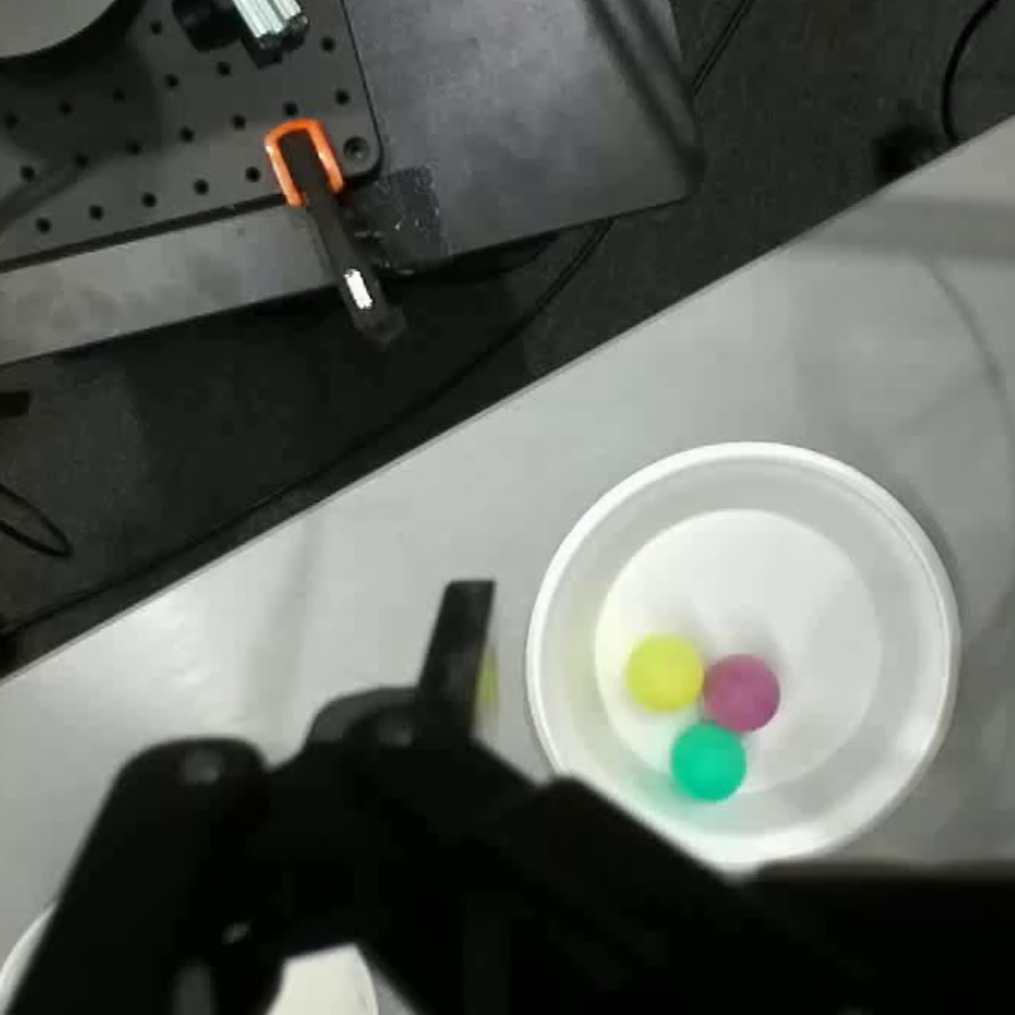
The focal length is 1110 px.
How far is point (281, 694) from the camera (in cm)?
57.4
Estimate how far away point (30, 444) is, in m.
1.288
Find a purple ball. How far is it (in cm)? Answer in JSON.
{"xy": [742, 685], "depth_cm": 55.7}
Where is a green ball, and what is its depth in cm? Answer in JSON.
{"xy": [709, 756], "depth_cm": 55.6}
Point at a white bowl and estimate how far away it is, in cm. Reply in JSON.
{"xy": [748, 549], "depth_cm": 58.0}
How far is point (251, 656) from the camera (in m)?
0.570
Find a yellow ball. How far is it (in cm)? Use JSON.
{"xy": [662, 670], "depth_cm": 55.3}
